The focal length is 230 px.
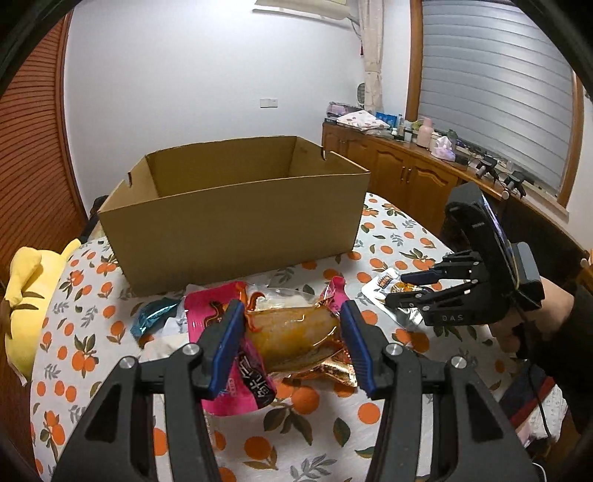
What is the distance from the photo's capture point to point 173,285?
0.788 feet

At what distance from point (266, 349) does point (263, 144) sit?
39.4cm

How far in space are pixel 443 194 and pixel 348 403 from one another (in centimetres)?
137.3

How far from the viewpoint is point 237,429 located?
13.4 centimetres

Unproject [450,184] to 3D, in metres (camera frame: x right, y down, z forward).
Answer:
(0.910, -0.365, 1.076)

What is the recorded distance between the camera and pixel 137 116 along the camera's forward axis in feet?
4.401

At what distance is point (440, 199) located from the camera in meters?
1.169

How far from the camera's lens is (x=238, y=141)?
386 mm

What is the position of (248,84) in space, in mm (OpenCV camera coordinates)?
(-412, -1430, 1620)

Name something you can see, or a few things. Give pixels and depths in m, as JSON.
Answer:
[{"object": "pink-and-gold snack pack", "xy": [297, 337], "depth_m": 0.109}]

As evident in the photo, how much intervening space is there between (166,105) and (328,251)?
1.982 meters

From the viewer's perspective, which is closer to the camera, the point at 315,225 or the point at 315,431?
the point at 315,431

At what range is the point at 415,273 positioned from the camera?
25.7 cm

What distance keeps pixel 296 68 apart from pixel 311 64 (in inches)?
6.50

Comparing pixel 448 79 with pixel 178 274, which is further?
pixel 448 79

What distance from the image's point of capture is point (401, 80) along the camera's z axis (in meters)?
1.474

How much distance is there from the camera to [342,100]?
6.652 ft

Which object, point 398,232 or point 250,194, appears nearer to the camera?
point 250,194
